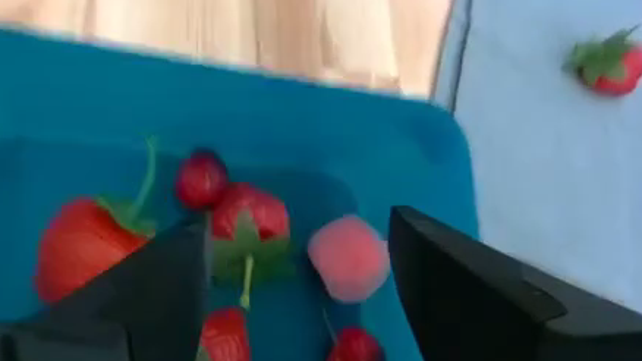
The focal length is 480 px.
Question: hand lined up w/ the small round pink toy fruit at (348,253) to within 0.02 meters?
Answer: no

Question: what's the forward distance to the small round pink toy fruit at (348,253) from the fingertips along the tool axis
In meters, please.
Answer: 0.061 meters

